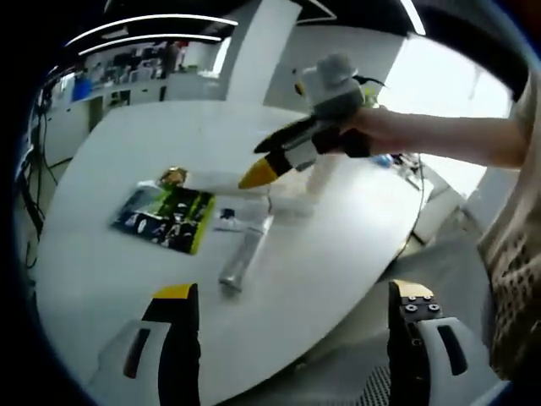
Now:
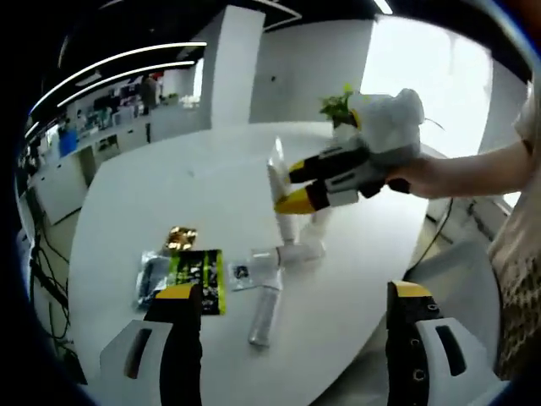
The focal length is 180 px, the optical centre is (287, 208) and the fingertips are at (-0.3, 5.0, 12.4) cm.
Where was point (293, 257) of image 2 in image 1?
[285, 207]
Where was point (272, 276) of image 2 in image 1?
[259, 222]
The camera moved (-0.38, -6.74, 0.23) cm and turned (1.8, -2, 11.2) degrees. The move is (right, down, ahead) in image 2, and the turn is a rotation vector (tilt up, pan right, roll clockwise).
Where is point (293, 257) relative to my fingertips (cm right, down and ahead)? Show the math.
Match in image 1: (285, 207)
Lens distortion: small
Without the rotation = (285, 207) rotated by (-1.8, 2, -11.2) degrees = (292, 212)
Parallax in y = 212 - 257 = -45 px
Pixels from centre = 212 - 208 = 4 px
Depth = (focal length × move down - pixels from centre × move ahead) / parallax = (180 × (-6.74) - 4 × 0.23) / (-45) = (-1213.2 - 0.92) / (-45) = -1214.12 / (-45) = 27.0 cm
Right of the camera ≈ 1.0 cm
Down from the camera ≈ 7.6 cm
From the fingertips = (right, down, depth) - fingertips = (1.0, 7.6, 27.0) - (-0.3, 5.0, 12.4) = (1.3, 2.6, 14.6) cm
If I closed now, would that point be between the fingertips? no
